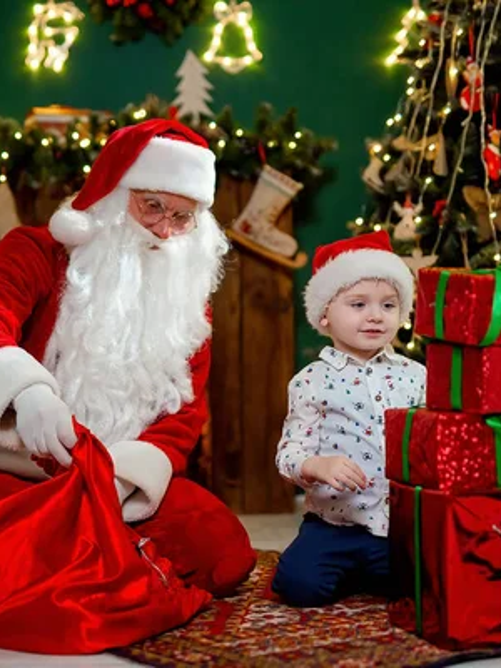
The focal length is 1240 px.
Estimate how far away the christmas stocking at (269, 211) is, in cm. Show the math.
Edges: (294, 179), (259, 246)
True size ≈ 25.1 cm
Size in pixels = sqrt((294 - 259)^2 + (246 - 179)^2) = 76 px
Distance = focal length * true size / size in pixels = 1240 * 25.1 / 76 = 409.5 cm
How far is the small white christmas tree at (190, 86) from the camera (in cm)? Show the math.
Edges: (192, 51), (192, 122)
True size ≈ 25.4 cm
Size in pixels = 122 - 51 = 71 px
Distance = focal length * true size / size in pixels = 1240 * 25.4 / 71 = 443.6 cm
